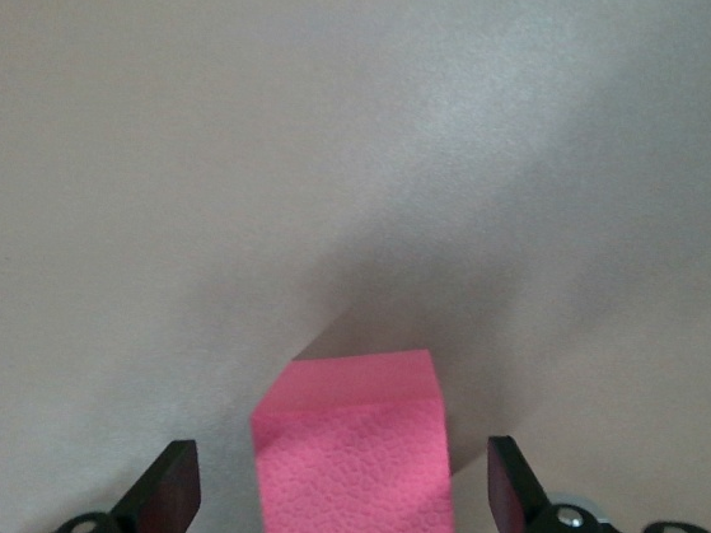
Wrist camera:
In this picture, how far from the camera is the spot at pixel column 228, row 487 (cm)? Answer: 21.6 centimeters
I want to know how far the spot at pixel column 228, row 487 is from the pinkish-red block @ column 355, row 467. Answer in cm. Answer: 9.4 centimeters
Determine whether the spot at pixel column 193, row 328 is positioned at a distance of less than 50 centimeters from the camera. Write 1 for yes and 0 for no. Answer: 1
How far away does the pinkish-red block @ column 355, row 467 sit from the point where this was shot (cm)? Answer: 14.8 centimeters
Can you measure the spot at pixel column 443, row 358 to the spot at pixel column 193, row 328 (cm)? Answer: 10.6 centimeters
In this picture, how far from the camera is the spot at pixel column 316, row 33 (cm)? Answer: 19.7 centimeters
